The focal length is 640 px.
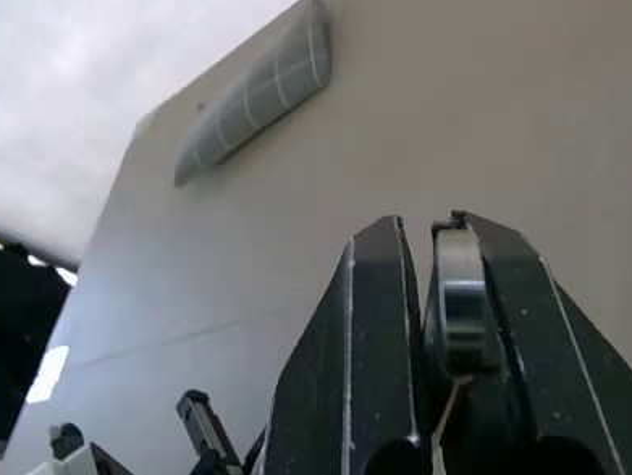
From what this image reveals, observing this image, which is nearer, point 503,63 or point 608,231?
point 608,231

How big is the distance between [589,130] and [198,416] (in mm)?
234

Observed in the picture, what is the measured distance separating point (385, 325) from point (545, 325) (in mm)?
17

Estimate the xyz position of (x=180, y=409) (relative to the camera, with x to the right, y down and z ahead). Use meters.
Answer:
(-0.060, 0.077, 0.296)

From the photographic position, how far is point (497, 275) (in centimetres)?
7.5

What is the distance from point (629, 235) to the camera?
10.80 inches

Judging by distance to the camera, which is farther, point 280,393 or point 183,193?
point 183,193

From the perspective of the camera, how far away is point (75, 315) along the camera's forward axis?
801mm

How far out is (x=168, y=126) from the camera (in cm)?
84.8

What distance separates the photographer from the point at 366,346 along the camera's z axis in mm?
66

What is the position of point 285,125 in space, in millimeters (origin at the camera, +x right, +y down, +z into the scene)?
(-28, -105, 589)

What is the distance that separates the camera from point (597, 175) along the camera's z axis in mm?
301

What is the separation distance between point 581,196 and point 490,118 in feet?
0.311

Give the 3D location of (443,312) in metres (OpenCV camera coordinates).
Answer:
(0.014, 0.008, 0.068)

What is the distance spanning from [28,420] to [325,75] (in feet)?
1.719

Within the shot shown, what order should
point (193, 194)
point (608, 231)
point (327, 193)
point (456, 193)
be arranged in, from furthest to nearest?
point (193, 194)
point (327, 193)
point (456, 193)
point (608, 231)

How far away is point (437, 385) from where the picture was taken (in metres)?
0.068

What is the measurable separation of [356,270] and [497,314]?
1.7cm

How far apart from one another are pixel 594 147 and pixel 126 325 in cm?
50.7

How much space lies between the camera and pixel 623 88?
31.2 centimetres

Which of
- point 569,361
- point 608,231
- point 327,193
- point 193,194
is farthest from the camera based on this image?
point 193,194

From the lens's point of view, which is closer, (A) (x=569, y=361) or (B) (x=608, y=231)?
(A) (x=569, y=361)

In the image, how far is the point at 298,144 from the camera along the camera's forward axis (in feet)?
1.814
